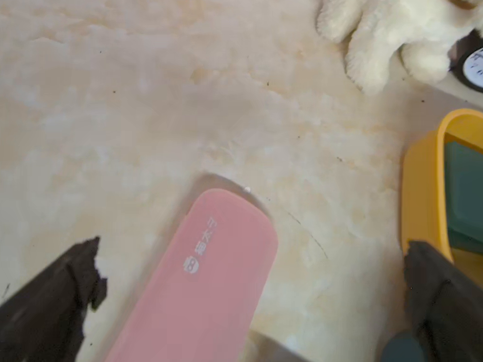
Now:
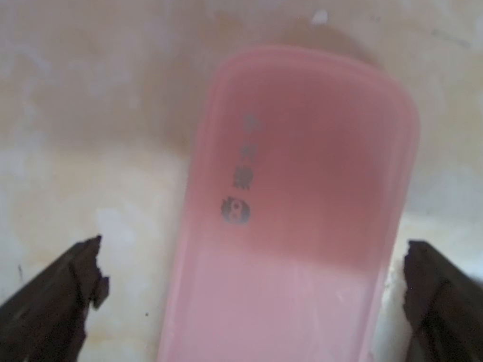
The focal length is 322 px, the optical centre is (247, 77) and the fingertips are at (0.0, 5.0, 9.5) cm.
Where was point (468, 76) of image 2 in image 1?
[298, 237]
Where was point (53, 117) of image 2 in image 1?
[93, 189]
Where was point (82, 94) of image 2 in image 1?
[117, 182]
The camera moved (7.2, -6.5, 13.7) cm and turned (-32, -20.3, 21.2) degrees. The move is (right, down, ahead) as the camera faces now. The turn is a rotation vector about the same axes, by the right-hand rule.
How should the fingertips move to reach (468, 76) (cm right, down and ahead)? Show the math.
Match in image 1: (298, 237)
Lens distortion: small, but non-square pixels can throw off triangulation
Depth ≈ 11.7 cm
Right of the camera = (x − centre x) × depth ÷ focal length = (468 − 247) × 11.7 ÷ 322 = 8.0 cm
Down from the camera = (y − centre y) × depth ÷ focal length = (76 − 77) × 11.7 ÷ 322 = 0.0 cm
Offset = (right, down, depth) − fingertips = (8.0, 0.0, 11.7) − (0.0, 5.0, 9.5) = (8.0, -5.0, 2.2) cm
If I closed now, would that point be between the fingertips? no
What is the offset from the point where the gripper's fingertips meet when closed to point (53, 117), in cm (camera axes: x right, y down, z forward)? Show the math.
Match in image 1: (93, 189)
Lens distortion: small
With the camera's turn undone = (93, 189) rotated by (32, 20.3, -21.2) degrees = (234, 26)
Disparity in x = 234 − 53 = 181 px
Pixels from centre = 234 − 247 = -13 px
Depth = (focal length × move right − pixels from centre × move ahead) ÷ disparity = (322 × 7.2 − (-13) × 13.7) ÷ 181 = (2318.4 − (-178.1)) ÷ 181 = 2496.5 ÷ 181 = 13.8 cm
Right of the camera = (x − centre x) × depth ÷ focal length = (53 − 247) × 13.8 ÷ 322 = -8.3 cm
Down from the camera = (y − centre y) × depth ÷ focal length = (117 − 77) × 13.8 ÷ 322 = 1.7 cm
Offset = (right, down, depth) − fingertips = (-8.3, 1.7, 13.8) − (0.0, 5.0, 9.5) = (-8.3, -3.3, 4.3) cm
If I closed now, would that point be between the fingertips? no
